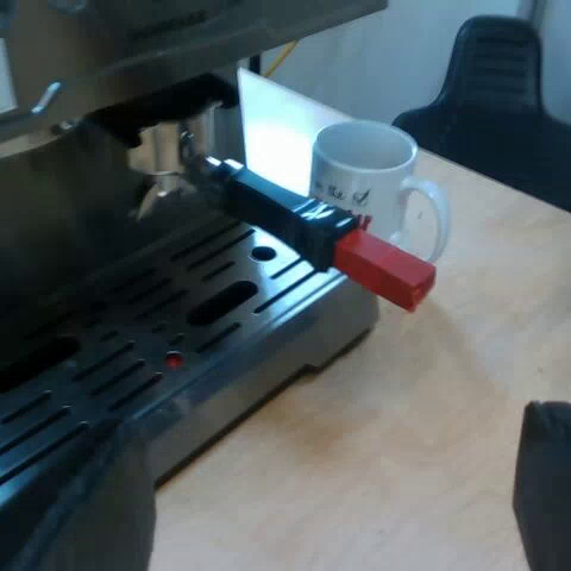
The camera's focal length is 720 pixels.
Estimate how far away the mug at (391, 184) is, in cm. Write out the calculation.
True size: about 11.5 cm
Opposite edges: (312, 145), (449, 213)
Apparent size = sqrt((449 - 312)^2 + (213 - 145)^2) = 153 px
Depth = focal length * true size / apparent size = 720 * 11.5 / 153 = 54.1 cm
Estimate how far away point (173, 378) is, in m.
0.404
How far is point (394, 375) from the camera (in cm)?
49.8
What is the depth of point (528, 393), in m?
0.496
